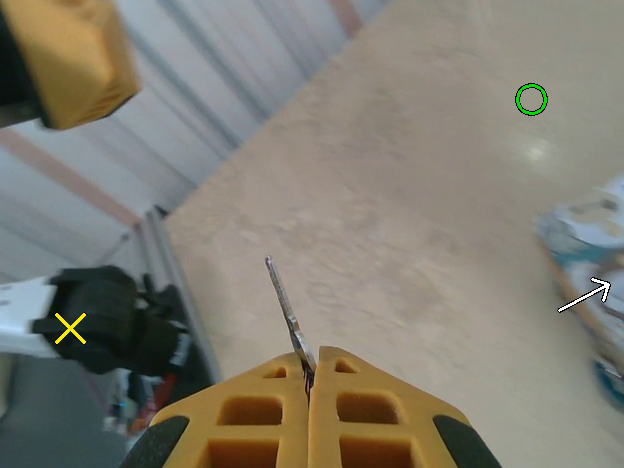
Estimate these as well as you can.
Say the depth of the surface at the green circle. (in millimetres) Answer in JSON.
{"estimate_mm": 381}

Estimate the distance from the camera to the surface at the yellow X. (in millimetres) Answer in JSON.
{"estimate_mm": 332}

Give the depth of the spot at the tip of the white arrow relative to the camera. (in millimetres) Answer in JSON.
{"estimate_mm": 203}

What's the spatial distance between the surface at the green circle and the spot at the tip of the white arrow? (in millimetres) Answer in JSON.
{"estimate_mm": 246}

